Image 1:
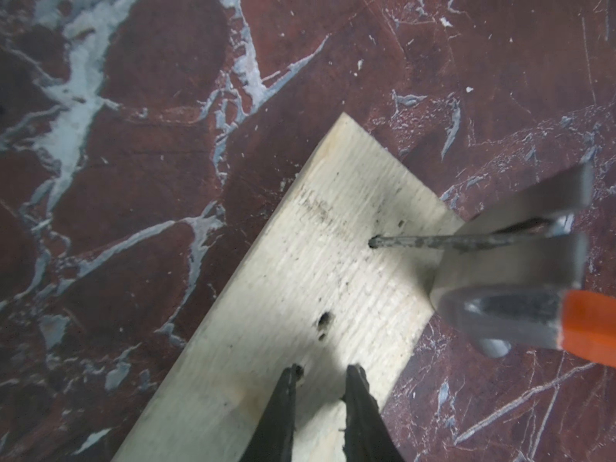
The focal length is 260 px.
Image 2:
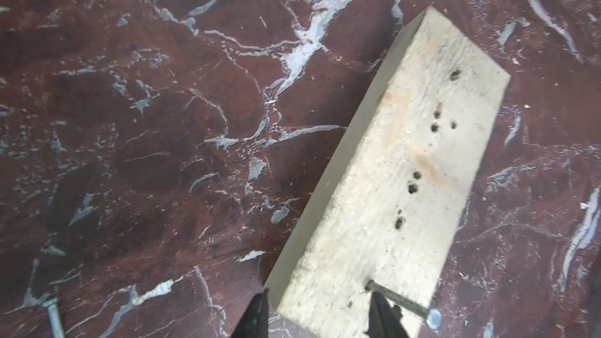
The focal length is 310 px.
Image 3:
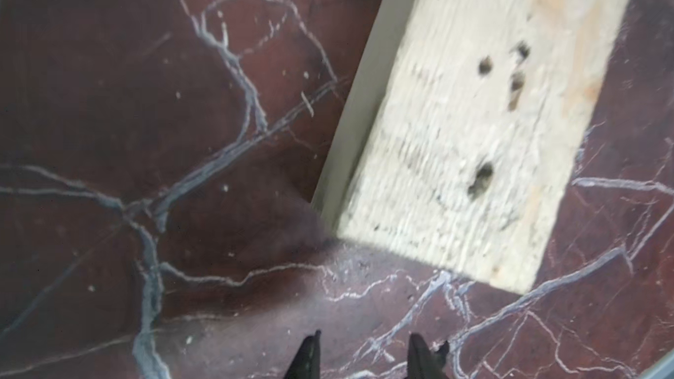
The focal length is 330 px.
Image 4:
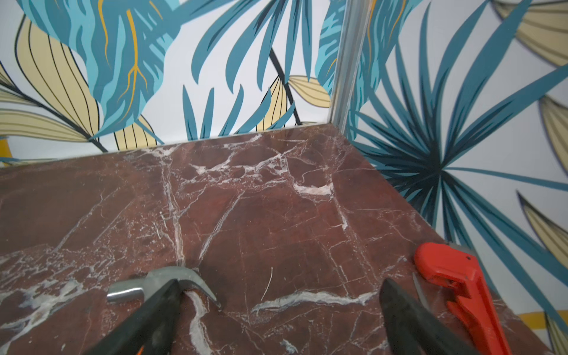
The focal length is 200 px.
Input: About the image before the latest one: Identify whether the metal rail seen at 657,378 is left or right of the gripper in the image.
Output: right
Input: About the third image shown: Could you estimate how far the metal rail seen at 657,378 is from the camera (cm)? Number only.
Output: 21.9
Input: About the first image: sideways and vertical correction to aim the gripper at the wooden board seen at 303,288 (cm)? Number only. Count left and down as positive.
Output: [+0.7, -2.5]
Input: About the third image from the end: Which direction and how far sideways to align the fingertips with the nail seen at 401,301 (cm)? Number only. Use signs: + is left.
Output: -4.5
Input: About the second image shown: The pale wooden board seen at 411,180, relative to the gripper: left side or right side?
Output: right
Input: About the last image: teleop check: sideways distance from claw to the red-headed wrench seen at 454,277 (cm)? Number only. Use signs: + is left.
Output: -17.7
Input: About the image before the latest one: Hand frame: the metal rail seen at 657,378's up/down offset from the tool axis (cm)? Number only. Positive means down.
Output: +13.2
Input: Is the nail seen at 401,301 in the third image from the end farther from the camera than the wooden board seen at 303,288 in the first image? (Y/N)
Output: Y
